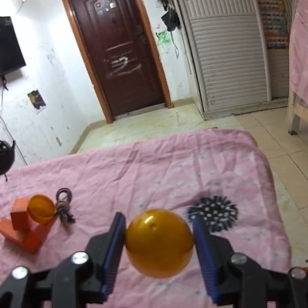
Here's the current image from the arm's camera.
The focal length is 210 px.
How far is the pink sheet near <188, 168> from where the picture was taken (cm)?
Around 26.1 centimetres
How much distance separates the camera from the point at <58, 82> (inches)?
Around 85.5 inches
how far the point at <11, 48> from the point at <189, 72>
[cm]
Around 177.7 centimetres
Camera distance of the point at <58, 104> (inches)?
Around 82.8 inches
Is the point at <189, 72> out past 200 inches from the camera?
No
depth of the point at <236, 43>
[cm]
Around 162.6 centimetres
